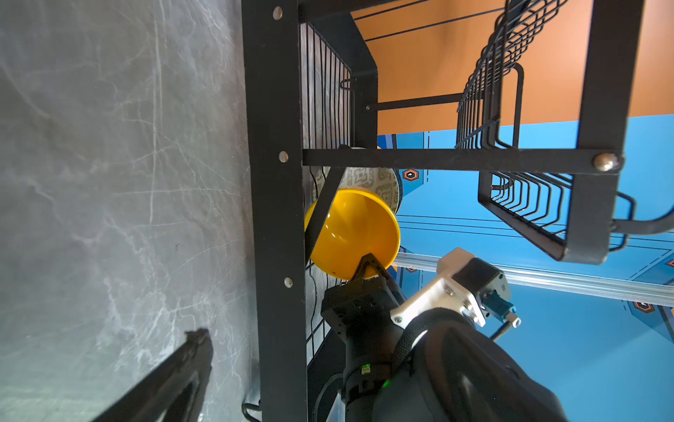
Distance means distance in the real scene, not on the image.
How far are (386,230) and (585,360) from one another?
90.8 centimetres

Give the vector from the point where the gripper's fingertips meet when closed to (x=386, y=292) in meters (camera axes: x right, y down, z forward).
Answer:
(0.049, 0.015, 0.102)

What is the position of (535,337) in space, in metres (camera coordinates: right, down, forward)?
(0.669, 0.392, 0.759)

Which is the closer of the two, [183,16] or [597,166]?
[597,166]

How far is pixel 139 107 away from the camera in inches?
5.66

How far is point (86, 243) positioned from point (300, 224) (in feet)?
0.400

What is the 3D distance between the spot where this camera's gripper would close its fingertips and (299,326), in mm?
112

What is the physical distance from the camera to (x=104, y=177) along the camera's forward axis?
0.130m

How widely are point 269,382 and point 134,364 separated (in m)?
0.113

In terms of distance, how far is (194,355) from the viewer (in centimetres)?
8.0

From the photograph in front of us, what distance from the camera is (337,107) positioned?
409 mm

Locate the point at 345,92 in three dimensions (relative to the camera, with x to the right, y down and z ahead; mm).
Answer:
(31, -192, 423)

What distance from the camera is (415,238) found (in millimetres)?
908

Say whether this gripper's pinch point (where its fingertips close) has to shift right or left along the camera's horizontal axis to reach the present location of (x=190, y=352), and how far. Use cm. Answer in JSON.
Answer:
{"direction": "left", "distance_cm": 4.5}

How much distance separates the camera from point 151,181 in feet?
0.498

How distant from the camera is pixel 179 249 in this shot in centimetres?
17.1

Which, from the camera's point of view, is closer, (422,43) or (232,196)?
(232,196)

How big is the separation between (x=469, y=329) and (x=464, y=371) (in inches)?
2.16

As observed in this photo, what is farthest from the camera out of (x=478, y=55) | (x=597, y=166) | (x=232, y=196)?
(x=478, y=55)

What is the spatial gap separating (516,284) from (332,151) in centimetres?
101.1

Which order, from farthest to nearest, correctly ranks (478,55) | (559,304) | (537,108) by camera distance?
(559,304) → (537,108) → (478,55)

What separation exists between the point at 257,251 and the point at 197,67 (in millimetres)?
141

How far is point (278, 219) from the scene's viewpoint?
7.58 inches

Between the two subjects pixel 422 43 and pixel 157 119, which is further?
pixel 422 43

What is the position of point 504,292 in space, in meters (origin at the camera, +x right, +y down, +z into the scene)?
(0.142, 0.064, 0.190)

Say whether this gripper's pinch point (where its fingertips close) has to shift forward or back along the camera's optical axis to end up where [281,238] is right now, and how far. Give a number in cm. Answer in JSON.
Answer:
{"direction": "forward", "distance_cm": 9.9}

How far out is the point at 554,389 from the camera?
68.2 cm
